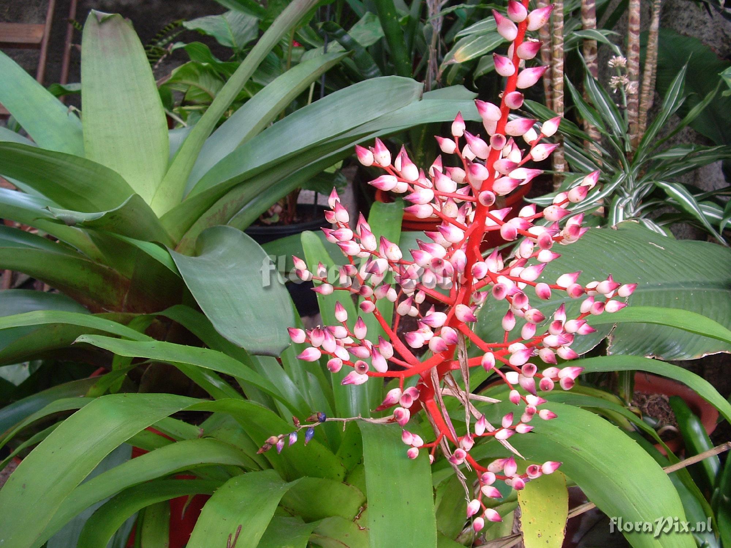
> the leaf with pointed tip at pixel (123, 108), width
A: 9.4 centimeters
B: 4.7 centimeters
A
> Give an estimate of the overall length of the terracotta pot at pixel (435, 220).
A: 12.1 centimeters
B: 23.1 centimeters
B
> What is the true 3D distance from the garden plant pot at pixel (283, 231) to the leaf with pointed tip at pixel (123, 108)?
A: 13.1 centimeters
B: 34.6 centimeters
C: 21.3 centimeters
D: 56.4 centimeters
B
